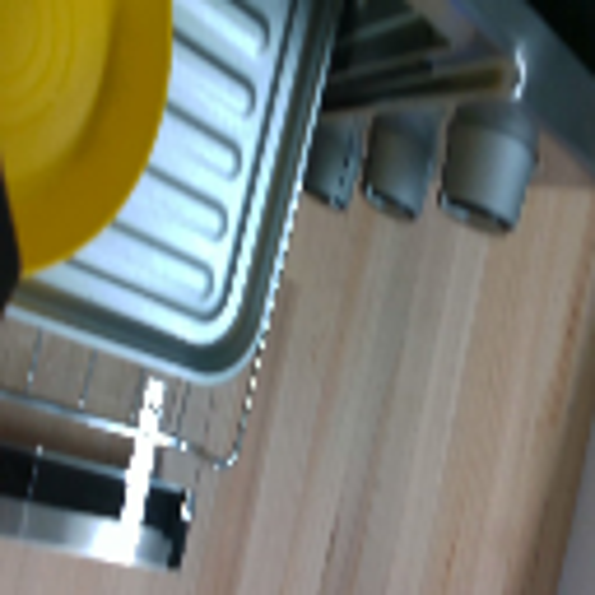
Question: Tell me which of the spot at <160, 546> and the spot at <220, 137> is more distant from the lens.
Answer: the spot at <160, 546>

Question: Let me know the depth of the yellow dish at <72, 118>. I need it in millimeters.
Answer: 225 mm

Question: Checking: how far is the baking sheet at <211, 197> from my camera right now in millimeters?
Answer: 264 mm

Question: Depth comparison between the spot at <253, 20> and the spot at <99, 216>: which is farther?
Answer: the spot at <253, 20>

